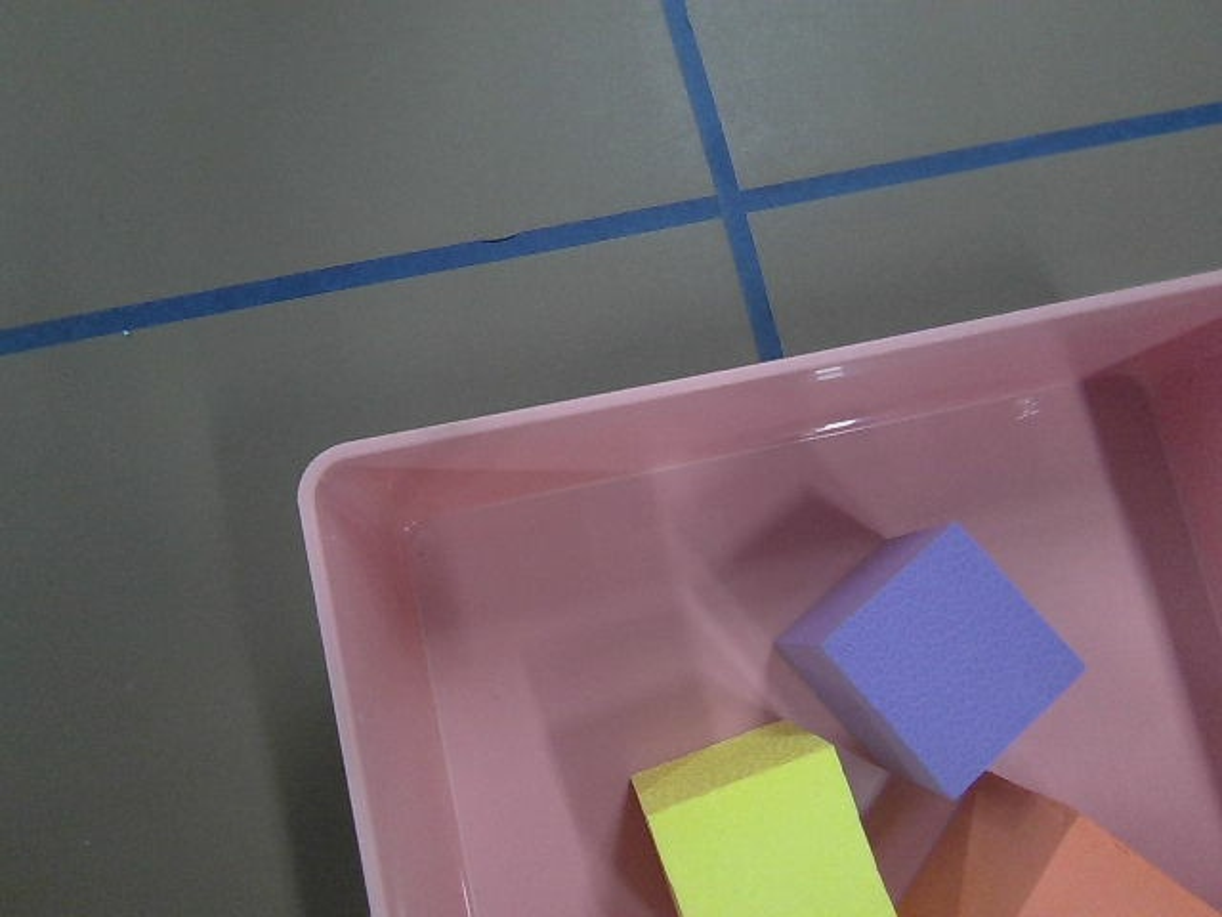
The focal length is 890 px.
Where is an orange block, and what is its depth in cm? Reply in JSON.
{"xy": [1016, 854], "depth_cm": 28.5}
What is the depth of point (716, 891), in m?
0.26
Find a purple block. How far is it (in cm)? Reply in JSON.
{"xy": [930, 658], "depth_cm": 27.9}
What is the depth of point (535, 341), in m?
0.35
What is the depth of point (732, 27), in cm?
38.0
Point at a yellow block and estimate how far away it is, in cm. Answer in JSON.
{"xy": [757, 831], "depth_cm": 26.6}
